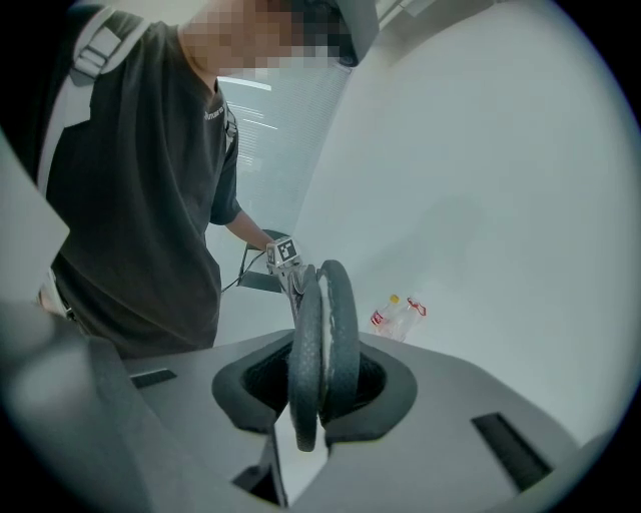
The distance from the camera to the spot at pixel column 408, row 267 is 464mm.
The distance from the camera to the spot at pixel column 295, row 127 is 984mm.
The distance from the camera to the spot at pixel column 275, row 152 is 1049mm.
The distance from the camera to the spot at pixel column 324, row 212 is 1017mm.
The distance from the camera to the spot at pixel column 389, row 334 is 442mm.
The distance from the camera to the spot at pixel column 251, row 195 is 1164mm.
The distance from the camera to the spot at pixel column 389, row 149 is 571mm.
